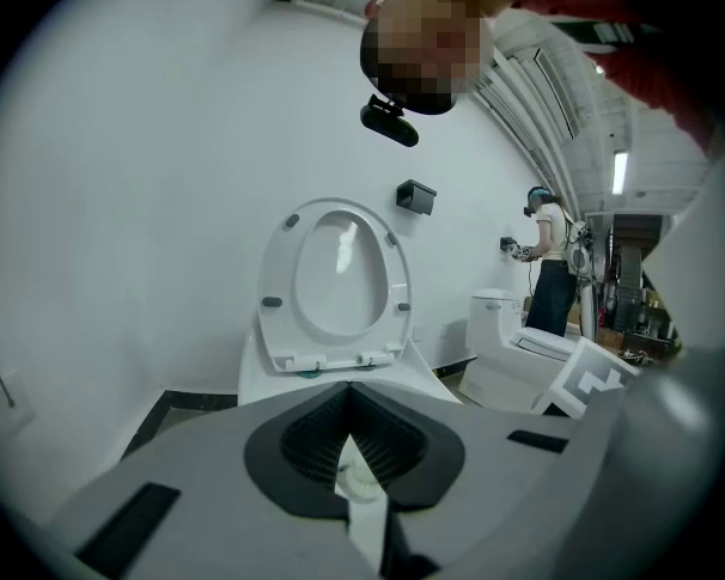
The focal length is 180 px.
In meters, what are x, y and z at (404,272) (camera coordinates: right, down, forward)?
(0.114, -0.048, 0.479)

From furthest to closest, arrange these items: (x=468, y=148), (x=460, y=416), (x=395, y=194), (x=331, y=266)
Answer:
(x=468, y=148)
(x=395, y=194)
(x=331, y=266)
(x=460, y=416)

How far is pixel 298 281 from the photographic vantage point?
0.360 m

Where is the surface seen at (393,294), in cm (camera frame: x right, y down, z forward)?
(7.6, 1.2, 44.8)

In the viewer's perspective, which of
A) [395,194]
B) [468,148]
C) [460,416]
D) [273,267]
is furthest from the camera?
[468,148]

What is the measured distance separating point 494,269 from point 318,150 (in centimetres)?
147.8

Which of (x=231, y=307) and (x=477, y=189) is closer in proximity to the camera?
(x=231, y=307)

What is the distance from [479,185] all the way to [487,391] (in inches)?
54.73

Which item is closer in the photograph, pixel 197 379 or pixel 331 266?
pixel 331 266

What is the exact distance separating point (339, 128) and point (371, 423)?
39.64 inches

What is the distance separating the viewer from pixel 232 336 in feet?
1.896

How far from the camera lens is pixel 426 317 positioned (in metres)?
0.990

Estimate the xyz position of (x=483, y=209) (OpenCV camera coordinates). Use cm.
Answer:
(91.6, -60.4, 116.5)

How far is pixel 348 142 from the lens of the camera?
694 millimetres

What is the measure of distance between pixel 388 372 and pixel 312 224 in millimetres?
391

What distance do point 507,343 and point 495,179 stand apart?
139.0cm

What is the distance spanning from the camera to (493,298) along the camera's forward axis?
80.8 cm

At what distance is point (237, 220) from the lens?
1.806 ft

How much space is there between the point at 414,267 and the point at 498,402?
879 millimetres

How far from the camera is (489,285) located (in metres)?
1.281

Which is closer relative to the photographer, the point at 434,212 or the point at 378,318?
the point at 378,318

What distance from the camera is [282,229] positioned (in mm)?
354

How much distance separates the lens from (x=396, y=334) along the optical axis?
445 millimetres
